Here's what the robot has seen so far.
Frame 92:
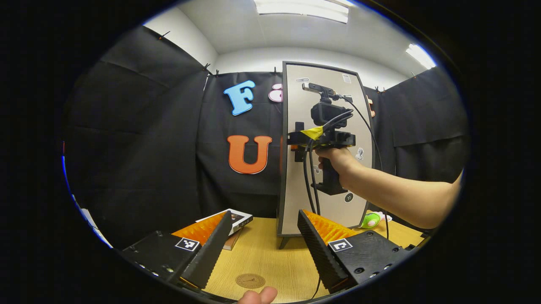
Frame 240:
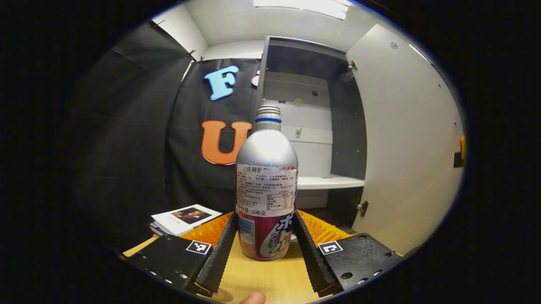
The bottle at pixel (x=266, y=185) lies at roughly 10 cm from the camera.
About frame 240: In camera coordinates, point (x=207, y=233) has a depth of 9 cm.
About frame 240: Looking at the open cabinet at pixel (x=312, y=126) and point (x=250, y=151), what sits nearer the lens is point (x=250, y=151).
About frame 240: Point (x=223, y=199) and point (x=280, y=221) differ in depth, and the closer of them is point (x=280, y=221).
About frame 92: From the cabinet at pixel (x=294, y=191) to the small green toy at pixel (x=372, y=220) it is 53 cm.
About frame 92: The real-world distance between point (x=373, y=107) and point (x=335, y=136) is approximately 122 cm.
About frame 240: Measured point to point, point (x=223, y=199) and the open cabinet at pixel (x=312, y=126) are 64 cm apart.
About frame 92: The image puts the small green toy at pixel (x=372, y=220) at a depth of 48 cm.
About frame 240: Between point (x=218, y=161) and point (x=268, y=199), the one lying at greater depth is point (x=218, y=161).
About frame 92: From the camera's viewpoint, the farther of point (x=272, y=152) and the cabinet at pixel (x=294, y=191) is point (x=272, y=152).
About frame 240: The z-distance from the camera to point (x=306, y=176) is 60 cm.
